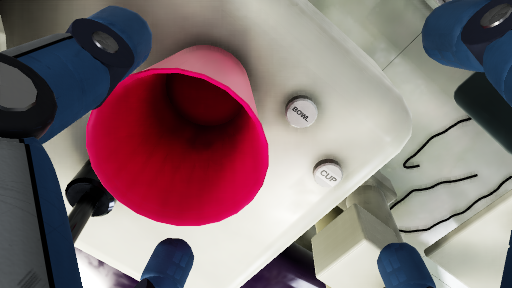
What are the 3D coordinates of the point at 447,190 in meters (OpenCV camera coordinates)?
(0.585, 0.142, 1.159)

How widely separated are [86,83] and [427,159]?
1163 millimetres

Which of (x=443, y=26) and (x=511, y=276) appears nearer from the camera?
(x=511, y=276)

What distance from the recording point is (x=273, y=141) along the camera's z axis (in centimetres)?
22.5

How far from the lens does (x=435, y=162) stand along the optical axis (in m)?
1.113

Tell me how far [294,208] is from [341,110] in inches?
2.92

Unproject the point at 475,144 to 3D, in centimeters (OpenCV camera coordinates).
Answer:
(62.5, 0.1, 108.0)

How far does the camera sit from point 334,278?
12.89 inches

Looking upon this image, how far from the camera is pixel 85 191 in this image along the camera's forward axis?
211 millimetres

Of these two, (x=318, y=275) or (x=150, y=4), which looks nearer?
(x=150, y=4)

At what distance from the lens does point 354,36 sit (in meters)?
0.947

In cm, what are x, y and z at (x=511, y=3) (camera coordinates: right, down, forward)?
(5.6, -3.1, 8.2)

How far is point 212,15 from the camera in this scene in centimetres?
19.2

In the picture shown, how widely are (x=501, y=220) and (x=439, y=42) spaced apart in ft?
1.028

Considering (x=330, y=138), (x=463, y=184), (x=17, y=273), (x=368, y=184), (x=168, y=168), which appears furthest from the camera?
(x=463, y=184)

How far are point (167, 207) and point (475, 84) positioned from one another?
67.8 centimetres

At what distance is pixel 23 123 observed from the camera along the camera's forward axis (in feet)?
0.196

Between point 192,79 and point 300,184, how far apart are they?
0.093 metres

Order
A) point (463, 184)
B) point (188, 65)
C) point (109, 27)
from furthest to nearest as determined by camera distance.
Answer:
point (463, 184) → point (188, 65) → point (109, 27)

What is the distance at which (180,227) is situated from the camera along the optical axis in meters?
0.261

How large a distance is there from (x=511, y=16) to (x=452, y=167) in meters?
1.169

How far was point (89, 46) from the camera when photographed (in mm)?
86

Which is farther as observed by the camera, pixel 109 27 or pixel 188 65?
pixel 188 65
